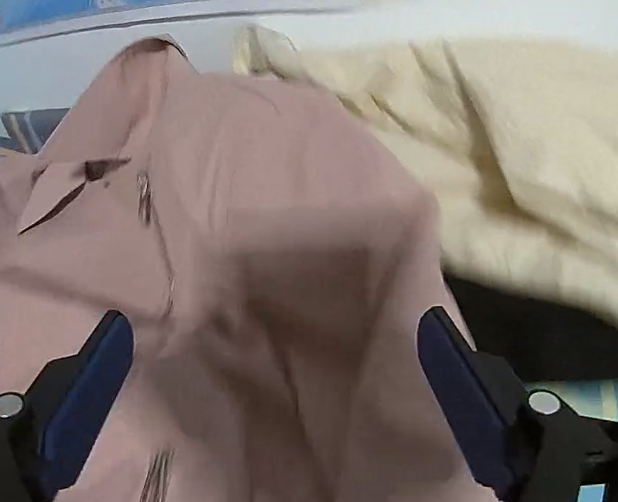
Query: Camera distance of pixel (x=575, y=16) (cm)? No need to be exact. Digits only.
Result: 30
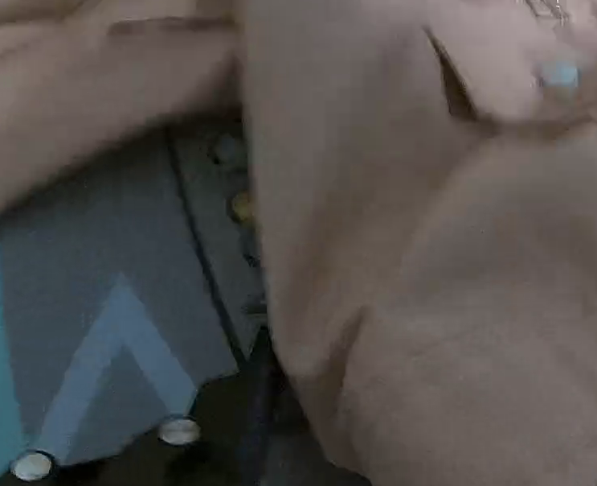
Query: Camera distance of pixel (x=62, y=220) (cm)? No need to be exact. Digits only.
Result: 16
